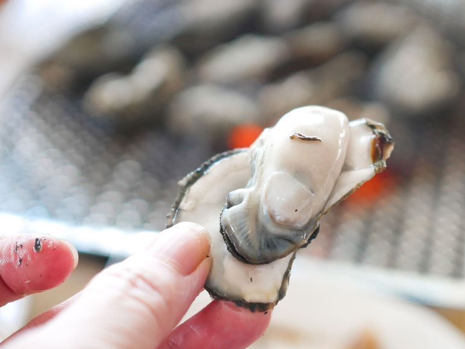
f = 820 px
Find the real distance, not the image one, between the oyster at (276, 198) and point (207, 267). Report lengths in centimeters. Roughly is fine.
3

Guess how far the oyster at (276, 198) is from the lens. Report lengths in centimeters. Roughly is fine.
22

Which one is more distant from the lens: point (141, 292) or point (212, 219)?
point (212, 219)

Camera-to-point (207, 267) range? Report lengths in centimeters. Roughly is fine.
22

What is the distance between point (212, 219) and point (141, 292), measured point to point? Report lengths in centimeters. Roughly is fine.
4

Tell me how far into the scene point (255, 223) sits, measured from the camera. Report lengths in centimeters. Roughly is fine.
22

